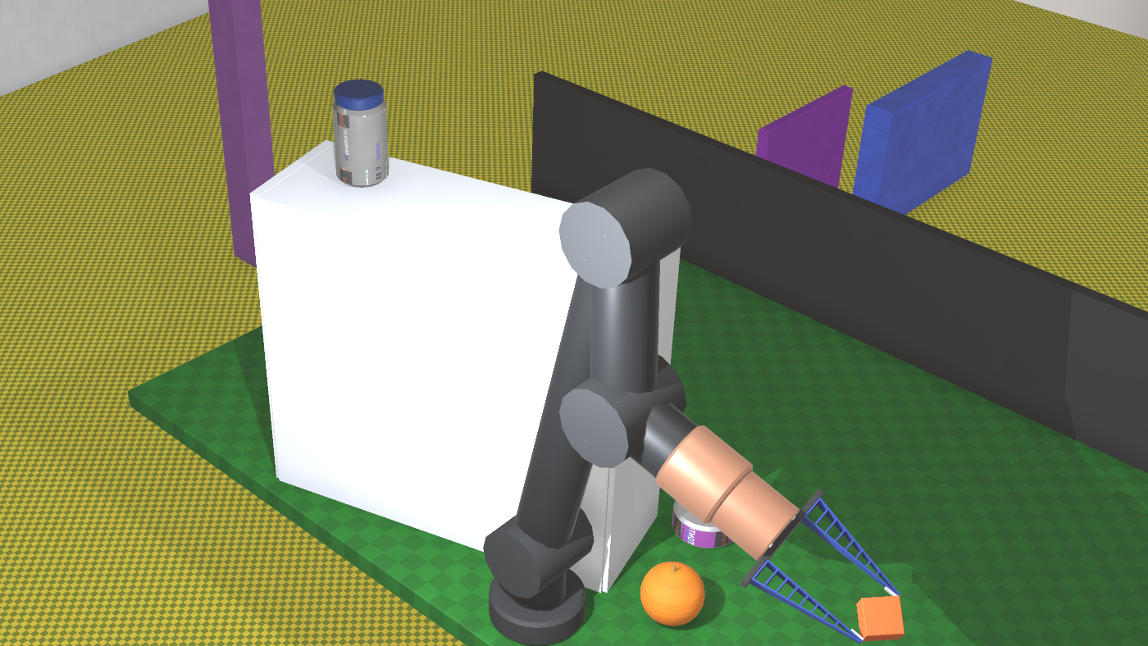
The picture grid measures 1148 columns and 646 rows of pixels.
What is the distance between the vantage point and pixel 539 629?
65.60 inches

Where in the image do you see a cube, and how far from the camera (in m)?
(880, 618), 1.353 m

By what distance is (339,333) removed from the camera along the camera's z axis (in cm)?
173.5

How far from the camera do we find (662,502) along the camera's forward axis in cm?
190.5

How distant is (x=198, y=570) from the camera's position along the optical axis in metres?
3.05

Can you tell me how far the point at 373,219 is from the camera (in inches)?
65.06

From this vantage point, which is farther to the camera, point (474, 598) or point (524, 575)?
point (474, 598)

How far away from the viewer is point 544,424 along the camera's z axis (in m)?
1.53

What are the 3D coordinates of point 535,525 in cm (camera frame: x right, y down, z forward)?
(-4.1, 22.0, 160.7)

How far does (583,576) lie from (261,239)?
0.55m

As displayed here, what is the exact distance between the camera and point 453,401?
171.0 cm

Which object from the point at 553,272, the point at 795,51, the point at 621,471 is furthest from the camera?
the point at 795,51

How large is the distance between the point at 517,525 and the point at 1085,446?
0.87m

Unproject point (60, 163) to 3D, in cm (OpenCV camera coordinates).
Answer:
(-157.0, -48.7, 452.4)

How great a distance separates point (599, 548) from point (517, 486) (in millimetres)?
119

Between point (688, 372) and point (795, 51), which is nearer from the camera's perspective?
point (688, 372)

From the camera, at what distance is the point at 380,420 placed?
177.8cm

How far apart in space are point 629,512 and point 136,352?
2.26m
